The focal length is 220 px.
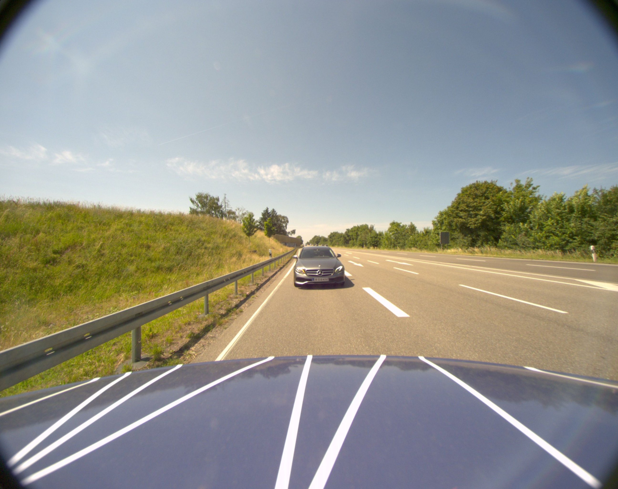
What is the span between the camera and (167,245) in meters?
18.8

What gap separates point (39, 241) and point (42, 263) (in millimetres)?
2016

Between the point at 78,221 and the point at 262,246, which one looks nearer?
the point at 78,221

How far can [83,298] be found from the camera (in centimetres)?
1243

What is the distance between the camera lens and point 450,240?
2946 centimetres

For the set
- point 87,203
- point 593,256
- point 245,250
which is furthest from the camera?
point 245,250

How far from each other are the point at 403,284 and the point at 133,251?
1922cm

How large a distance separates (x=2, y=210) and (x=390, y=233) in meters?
57.3

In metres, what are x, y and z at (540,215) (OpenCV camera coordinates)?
(21.38, -2.94, 20.11)

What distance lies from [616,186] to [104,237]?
38.1 meters

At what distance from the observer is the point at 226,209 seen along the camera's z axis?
72.0 metres

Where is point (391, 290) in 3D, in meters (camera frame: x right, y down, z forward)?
(2.85, 1.52, 7.60)

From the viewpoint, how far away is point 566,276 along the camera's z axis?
374 inches

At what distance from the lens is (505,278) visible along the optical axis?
9.53 metres

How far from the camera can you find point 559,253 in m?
18.2

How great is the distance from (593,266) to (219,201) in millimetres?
73237

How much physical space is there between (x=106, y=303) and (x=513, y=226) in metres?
35.6

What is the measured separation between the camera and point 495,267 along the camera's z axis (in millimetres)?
13252

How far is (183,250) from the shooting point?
1949cm

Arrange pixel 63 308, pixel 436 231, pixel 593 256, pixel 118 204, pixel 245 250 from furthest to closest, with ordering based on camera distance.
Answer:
pixel 436 231
pixel 245 250
pixel 118 204
pixel 593 256
pixel 63 308

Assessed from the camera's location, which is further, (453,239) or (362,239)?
(362,239)

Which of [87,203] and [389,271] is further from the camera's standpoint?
[87,203]

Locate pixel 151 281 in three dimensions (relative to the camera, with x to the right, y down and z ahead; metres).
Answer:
(-10.98, 2.39, 15.02)
